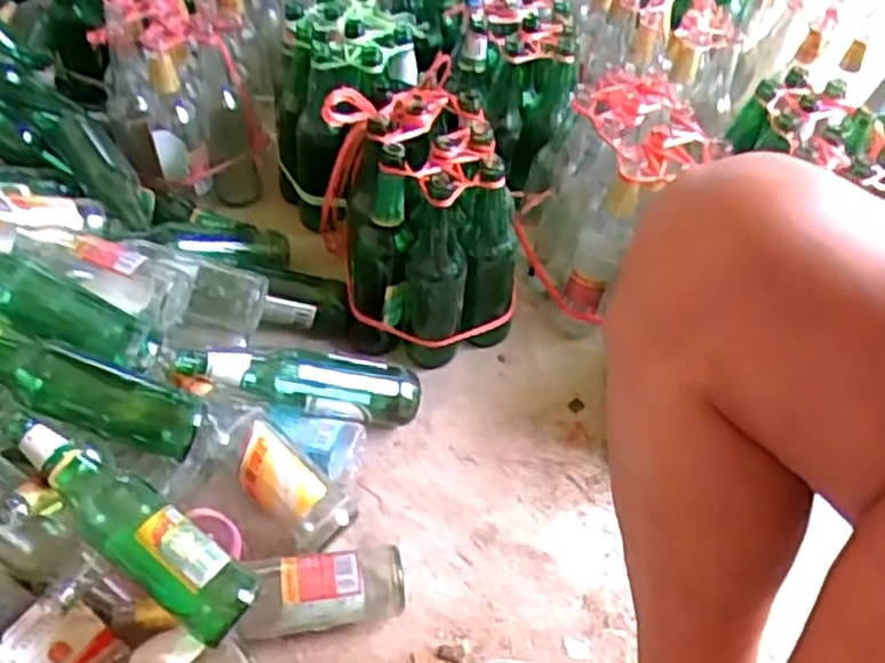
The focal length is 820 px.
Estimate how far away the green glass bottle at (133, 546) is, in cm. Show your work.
Edge pixels: (13, 424), (240, 619)
Real size ≈ 25.7 cm
Size in the image = √((240 - 13)² + (619 - 424)²) = 299 px
Distance from the camera = focal length · real size / size in the image = 820 · 25.7 / 299 = 70.5 cm
